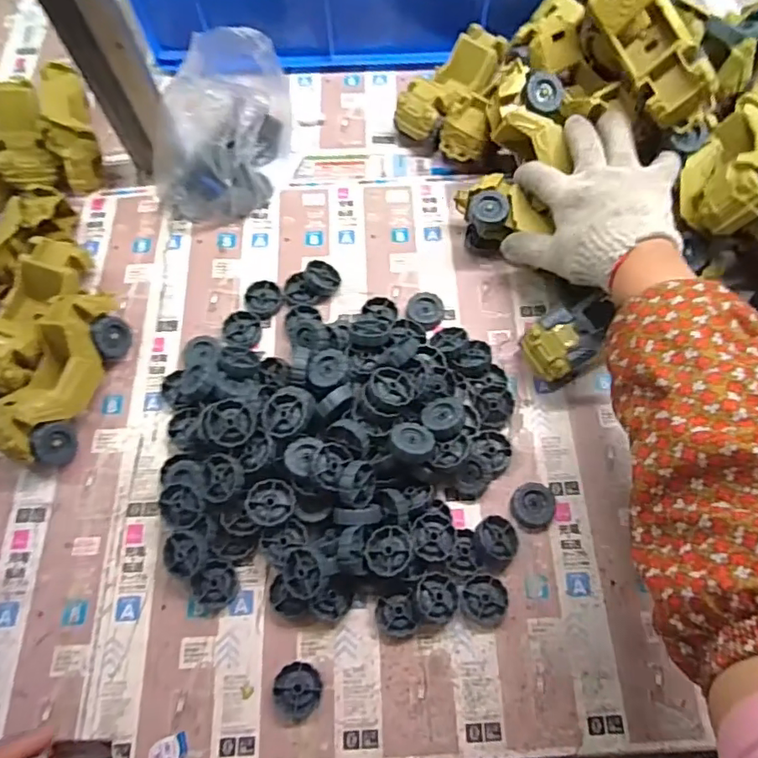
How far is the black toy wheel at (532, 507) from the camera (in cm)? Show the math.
Edge pixels: (532, 482), (532, 532)
Physical size ≈ 4.4 cm
Size in the image = 532 - 482 = 50 px
Focal length ≈ 540 px
Distance from the camera = focal length * physical size / size in the image = 540 * 4.4 / 50 = 47.5 cm
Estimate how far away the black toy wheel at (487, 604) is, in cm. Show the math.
Edge pixels: (484, 574), (484, 628)
Physical size ≈ 4.4 cm
Size in the image = 628 - 574 = 54 px
Distance from the camera = focal length * physical size / size in the image = 540 * 4.4 / 54 = 44.0 cm
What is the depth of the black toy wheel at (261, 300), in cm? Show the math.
Edge pixels: (243, 300), (283, 300)
Physical size ≈ 4.1 cm
Size in the image = 283 - 243 = 40 px
Distance from the camera = focal length * physical size / size in the image = 540 * 4.1 / 40 = 55.4 cm
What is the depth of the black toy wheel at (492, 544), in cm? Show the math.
Edge pixels: (496, 515), (496, 573)
Physical size ≈ 5.0 cm
Size in the image = 573 - 515 = 58 px
Distance from the camera = focal length * physical size / size in the image = 540 * 5.0 / 58 = 46.6 cm
